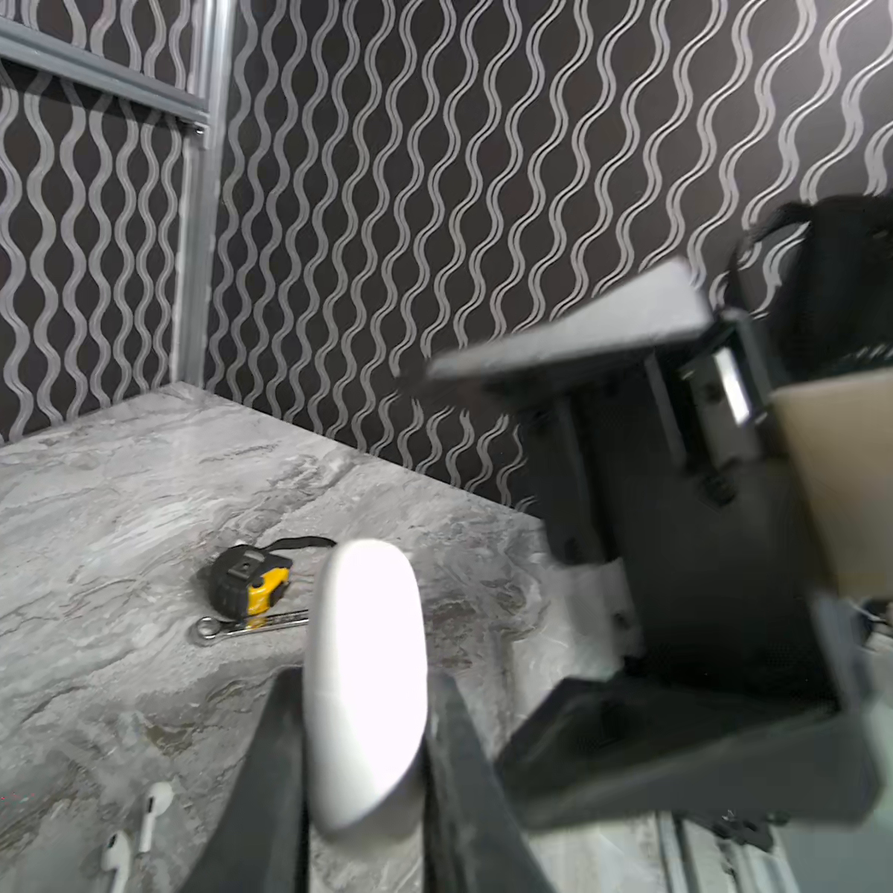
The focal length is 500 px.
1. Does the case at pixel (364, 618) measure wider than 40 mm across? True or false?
false
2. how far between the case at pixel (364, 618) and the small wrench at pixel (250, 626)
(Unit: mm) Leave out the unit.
385
